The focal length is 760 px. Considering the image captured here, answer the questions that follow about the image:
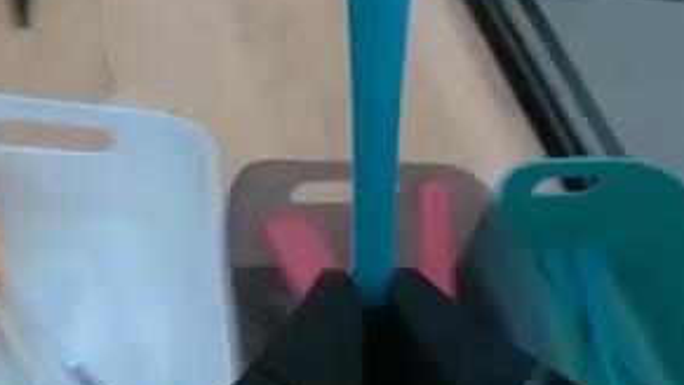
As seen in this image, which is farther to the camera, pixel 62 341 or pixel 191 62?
pixel 191 62

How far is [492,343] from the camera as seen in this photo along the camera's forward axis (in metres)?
0.082

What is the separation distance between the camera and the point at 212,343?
0.953ft

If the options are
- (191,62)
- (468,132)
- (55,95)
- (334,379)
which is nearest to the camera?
(334,379)

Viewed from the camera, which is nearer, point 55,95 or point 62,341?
point 62,341

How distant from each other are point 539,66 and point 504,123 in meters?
0.059

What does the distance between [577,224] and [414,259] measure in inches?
5.19

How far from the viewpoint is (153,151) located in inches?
13.65

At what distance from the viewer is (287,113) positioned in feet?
1.579

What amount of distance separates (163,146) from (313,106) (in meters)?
0.164

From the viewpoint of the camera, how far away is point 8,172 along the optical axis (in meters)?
0.325

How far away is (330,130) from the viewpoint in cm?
48.6

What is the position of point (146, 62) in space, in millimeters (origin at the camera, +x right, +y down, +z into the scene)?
(-121, -81, 463)

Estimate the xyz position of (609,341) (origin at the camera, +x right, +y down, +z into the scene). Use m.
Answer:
(0.155, 0.086, 0.458)

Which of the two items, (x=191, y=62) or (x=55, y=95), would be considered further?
(x=191, y=62)

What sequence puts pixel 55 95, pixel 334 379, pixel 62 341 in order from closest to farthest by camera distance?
1. pixel 334 379
2. pixel 62 341
3. pixel 55 95

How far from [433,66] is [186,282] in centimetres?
28.8

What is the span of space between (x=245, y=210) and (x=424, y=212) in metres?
0.091

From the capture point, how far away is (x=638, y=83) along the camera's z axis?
2.180m

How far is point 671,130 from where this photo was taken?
6.894 feet

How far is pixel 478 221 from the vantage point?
39.2 cm

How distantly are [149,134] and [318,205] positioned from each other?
87 mm

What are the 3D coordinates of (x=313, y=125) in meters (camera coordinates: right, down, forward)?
(-0.019, -0.043, 0.482)
